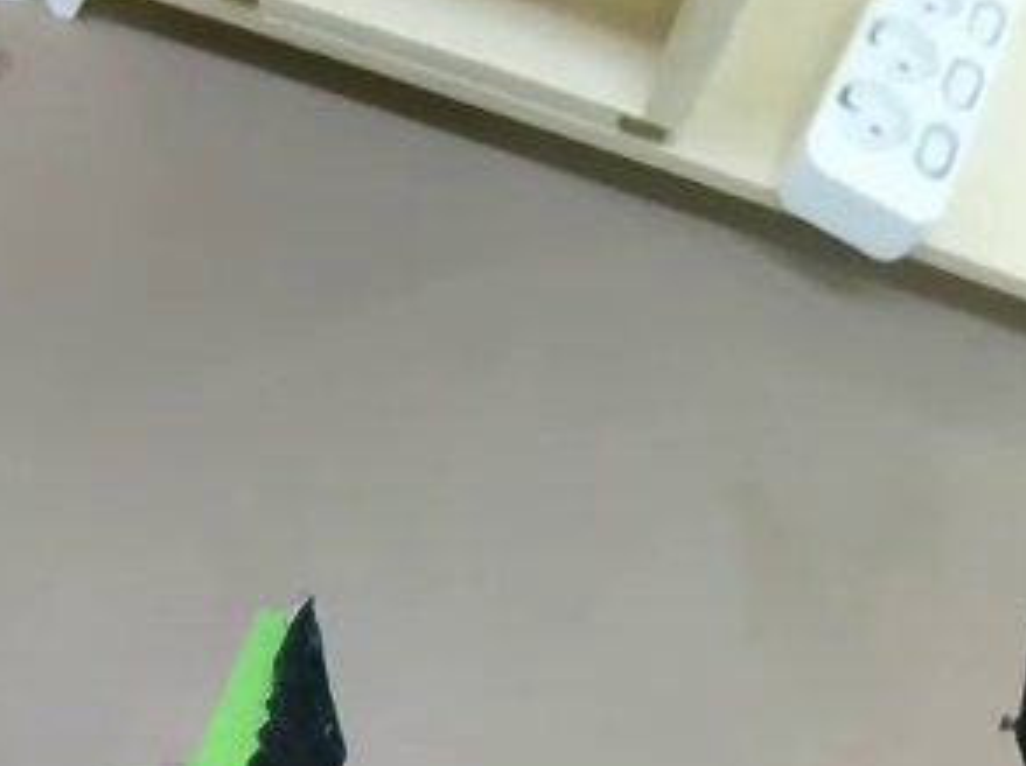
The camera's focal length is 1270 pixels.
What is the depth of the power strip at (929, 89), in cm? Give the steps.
Actual size ≈ 7.0 cm
Edges: (843, 50), (983, 114)
Apparent size = √((983 − 843)² + (114 − 50)²) = 154 px
Distance from the camera = focal length × actual size ÷ apparent size = 1270 × 7.0 ÷ 154 = 57.7 cm
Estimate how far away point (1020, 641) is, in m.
0.561
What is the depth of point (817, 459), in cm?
57.4
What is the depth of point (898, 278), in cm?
62.3
